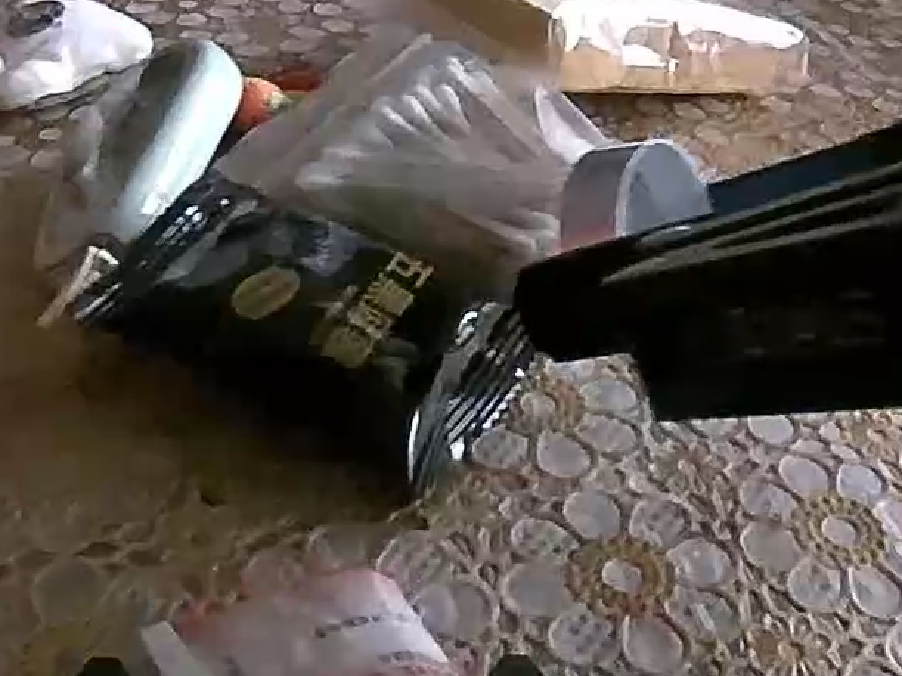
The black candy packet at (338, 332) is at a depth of 8.0 inches.
